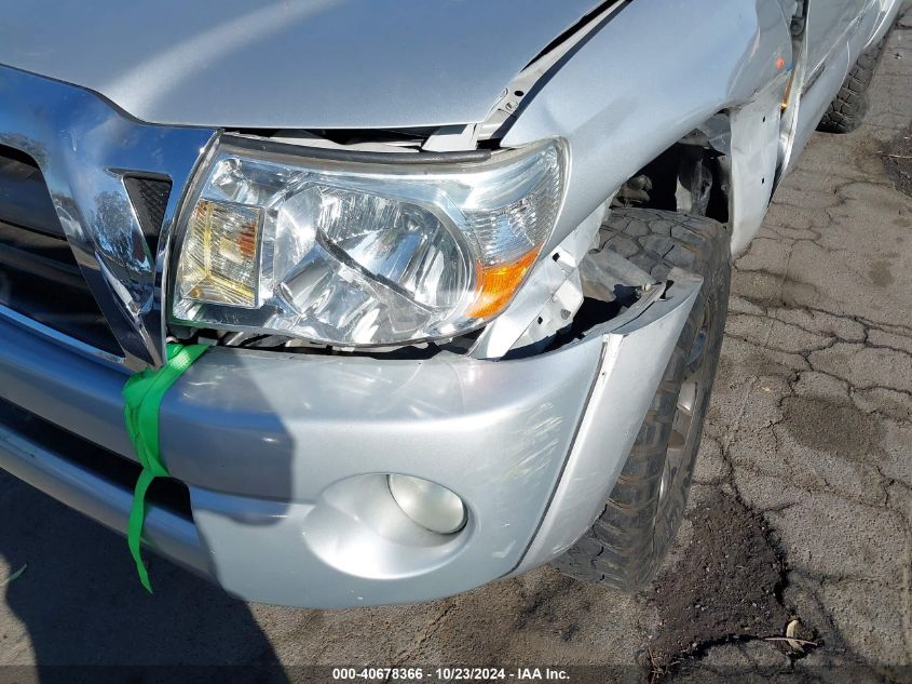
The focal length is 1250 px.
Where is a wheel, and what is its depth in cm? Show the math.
Location: (671, 403)
Edge pixels: (629, 591), (691, 215)
Size in the image = √((691 − 629)² + (591 − 215)²) = 381 px
Real size ≈ 59.6 cm
Depth = focal length × real size / size in the image = 1250 × 59.6 / 381 = 195.5 cm
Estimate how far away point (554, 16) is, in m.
1.622
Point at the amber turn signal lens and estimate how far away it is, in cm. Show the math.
Location: (500, 285)
Edge pixels: (471, 316), (533, 250)
Size in the image = √((533 − 471)² + (316 − 250)²) = 91 px
Real size ≈ 11.3 cm
Depth = focal length × real size / size in the image = 1250 × 11.3 / 91 = 155.2 cm
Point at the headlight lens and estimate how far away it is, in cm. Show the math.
Location: (363, 242)
Edge pixels: (178, 262), (554, 223)
Size in the image = √((554 − 178)² + (262 − 223)²) = 378 px
Real size ≈ 46.4 cm
Depth = focal length × real size / size in the image = 1250 × 46.4 / 378 = 153.4 cm
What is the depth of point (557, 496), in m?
1.644
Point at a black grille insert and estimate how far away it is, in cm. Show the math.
Location: (149, 205)
Edge pixels: (144, 176), (157, 253)
Size in the image = √((157 − 144)² + (253 − 176)²) = 78 px
Real size ≈ 9.4 cm
Depth = focal length × real size / size in the image = 1250 × 9.4 / 78 = 150.6 cm
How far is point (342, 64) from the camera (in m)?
1.555
